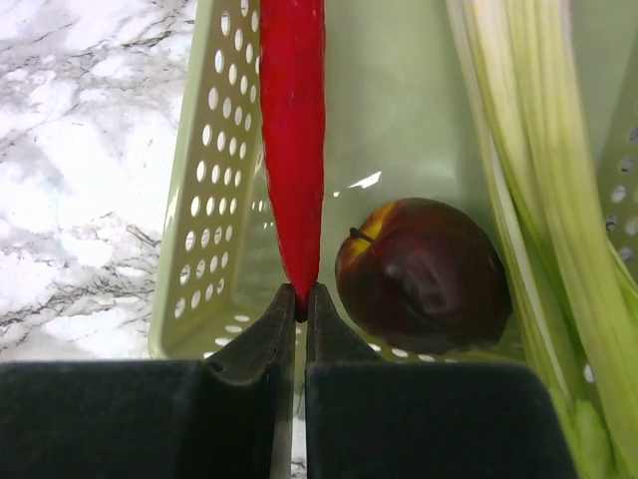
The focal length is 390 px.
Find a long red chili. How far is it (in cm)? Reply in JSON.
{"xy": [291, 24], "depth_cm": 16.0}
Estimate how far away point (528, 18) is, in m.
0.151
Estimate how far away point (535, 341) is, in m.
0.157
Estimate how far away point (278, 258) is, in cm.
23.1
